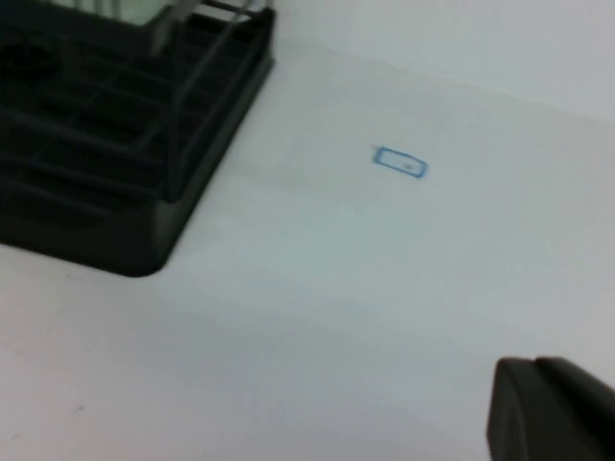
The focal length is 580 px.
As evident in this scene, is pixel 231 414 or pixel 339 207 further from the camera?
pixel 339 207

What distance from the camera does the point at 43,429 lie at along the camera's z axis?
21.9 cm

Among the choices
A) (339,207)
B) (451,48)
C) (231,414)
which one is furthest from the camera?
(451,48)

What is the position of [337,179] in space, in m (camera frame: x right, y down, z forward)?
(0.024, -0.036, 0.361)

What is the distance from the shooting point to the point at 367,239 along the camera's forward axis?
33.0 centimetres

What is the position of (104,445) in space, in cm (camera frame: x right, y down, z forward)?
(-7.4, 7.9, 22.0)

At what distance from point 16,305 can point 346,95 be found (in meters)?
0.272

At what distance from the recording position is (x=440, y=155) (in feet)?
1.331

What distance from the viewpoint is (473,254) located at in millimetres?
343

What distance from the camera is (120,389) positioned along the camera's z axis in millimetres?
237

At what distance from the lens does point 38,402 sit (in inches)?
8.88

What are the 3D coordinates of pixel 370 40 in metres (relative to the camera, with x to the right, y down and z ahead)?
(0.058, -0.161, 0.476)

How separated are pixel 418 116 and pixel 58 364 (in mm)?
305

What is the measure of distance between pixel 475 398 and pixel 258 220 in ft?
0.469

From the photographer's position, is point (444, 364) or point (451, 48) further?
point (451, 48)

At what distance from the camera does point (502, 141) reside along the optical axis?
0.437 meters

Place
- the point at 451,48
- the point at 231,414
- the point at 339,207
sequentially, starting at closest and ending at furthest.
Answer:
1. the point at 231,414
2. the point at 339,207
3. the point at 451,48

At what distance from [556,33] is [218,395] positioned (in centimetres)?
39.0

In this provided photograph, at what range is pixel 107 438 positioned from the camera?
0.730 ft

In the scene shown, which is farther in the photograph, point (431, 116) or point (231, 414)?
point (431, 116)

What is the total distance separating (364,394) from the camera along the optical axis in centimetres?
26.2

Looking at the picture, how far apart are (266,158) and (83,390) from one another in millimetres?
179
